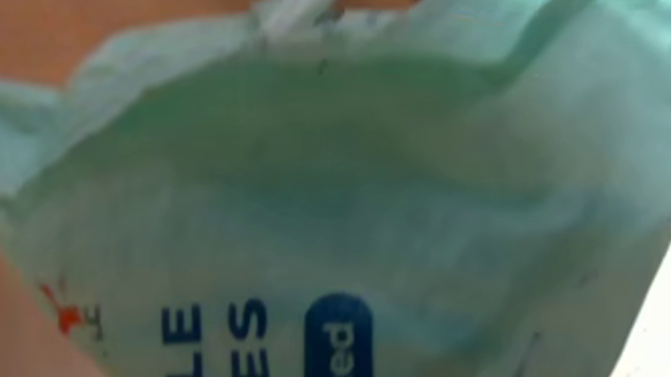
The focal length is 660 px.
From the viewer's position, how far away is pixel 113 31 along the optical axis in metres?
0.313

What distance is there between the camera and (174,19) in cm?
31.5

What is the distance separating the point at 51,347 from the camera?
30.9 centimetres

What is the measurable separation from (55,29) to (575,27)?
0.242m

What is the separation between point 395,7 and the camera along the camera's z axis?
32.0 centimetres

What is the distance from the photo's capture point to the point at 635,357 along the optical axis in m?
0.324

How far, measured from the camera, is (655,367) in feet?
1.061

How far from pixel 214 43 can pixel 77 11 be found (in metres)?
0.061

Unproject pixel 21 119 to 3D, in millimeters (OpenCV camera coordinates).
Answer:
(-136, -29, 307)

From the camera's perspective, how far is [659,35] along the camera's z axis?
328 millimetres

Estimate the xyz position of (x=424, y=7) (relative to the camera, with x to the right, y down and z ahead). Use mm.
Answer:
(43, -86, 319)

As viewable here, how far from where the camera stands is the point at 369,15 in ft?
1.041

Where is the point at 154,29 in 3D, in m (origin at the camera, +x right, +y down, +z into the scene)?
(-0.080, -0.071, 0.313)

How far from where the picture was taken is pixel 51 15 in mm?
312
